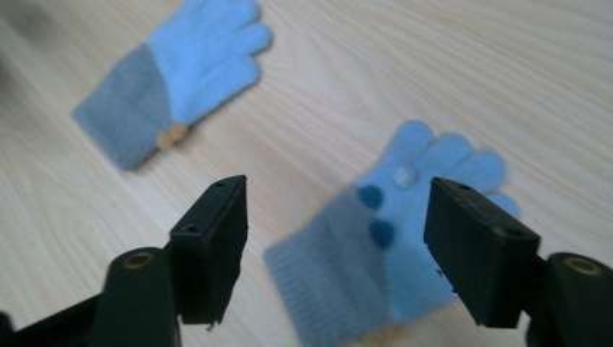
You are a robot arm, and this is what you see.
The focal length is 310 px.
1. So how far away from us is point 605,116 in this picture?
The camera is 6.5 inches from point 605,116.
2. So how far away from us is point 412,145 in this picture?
The camera is 6.8 inches from point 412,145.
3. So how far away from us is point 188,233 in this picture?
The camera is 2.6 inches from point 188,233.
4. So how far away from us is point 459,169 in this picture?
The camera is 6.6 inches from point 459,169.
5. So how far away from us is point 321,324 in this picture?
The camera is 5.7 inches from point 321,324.
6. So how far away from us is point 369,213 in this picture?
The camera is 6.1 inches from point 369,213.
